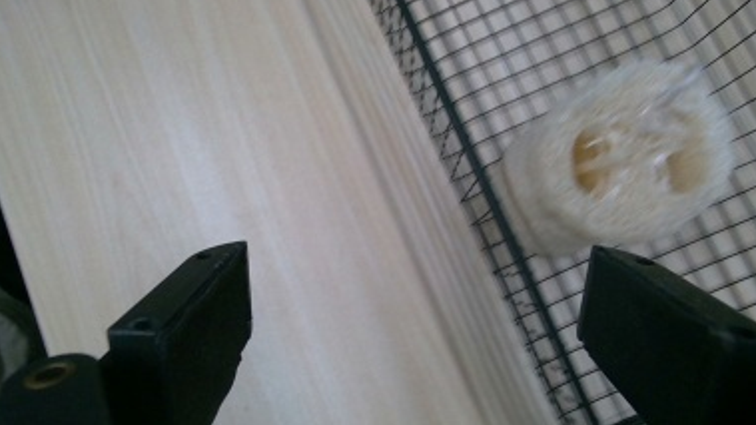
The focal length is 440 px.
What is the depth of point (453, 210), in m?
0.232
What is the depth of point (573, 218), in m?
0.153
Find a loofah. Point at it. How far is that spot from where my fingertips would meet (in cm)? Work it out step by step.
Where the fingertips would meet: at (406, 258), depth: about 11.2 cm
Loofah: at (621, 172), depth: about 14.9 cm
Forward = object depth - fingertip depth = 14.9 - 11.2 = 3.7 cm
Right of the fingertips: about 7.7 cm
Down from the fingertips: about -2.7 cm
Total distance = sqrt(forward^2 + right^2 + down^2) = sqrt(3.7^2 + 7.7^2 + (-2.7)^2) = 9.0 cm
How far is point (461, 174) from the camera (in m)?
0.234
